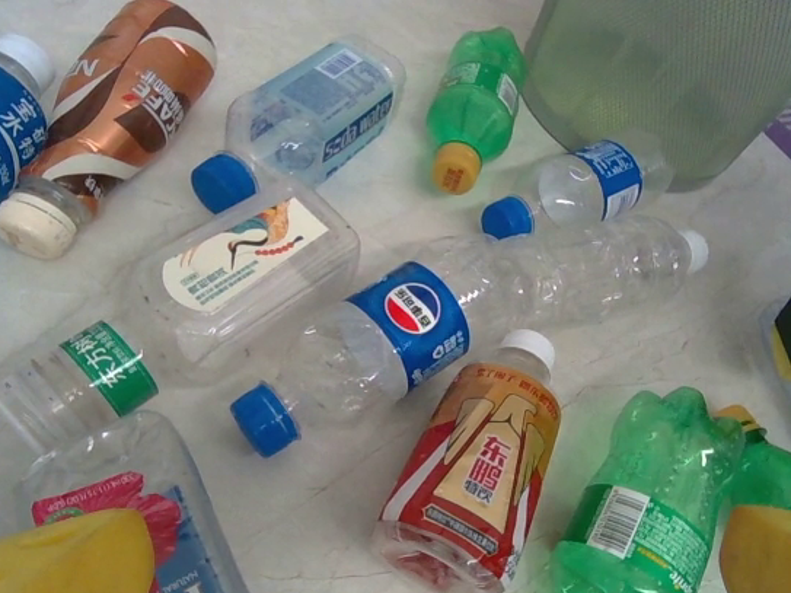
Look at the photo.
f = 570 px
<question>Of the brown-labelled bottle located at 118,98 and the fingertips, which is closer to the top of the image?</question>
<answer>The brown-labelled bottle located at 118,98 is closer to the top edge than the fingertips.</answer>
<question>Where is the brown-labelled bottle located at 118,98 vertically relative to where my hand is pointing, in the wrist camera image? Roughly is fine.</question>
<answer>That's 49 mm up, gripper frame.</answer>
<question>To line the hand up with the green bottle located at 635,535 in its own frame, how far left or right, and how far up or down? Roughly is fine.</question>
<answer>The alignment correction needed for the green bottle located at 635,535 in the end effector's frame is 86 mm right and 112 mm down.</answer>
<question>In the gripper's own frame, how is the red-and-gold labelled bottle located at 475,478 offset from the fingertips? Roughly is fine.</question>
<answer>Move 18 mm right, 84 mm down and 111 mm forward.</answer>
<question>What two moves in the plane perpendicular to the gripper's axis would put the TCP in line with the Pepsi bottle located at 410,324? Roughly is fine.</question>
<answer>Aligning the claw with the Pepsi bottle located at 410,324 in the end effector's frame takes 10 mm left and 43 mm down.</answer>
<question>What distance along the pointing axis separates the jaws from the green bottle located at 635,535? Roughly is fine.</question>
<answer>I'd say 108 mm.</answer>
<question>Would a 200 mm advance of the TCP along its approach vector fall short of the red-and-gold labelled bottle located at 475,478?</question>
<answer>No.</answer>
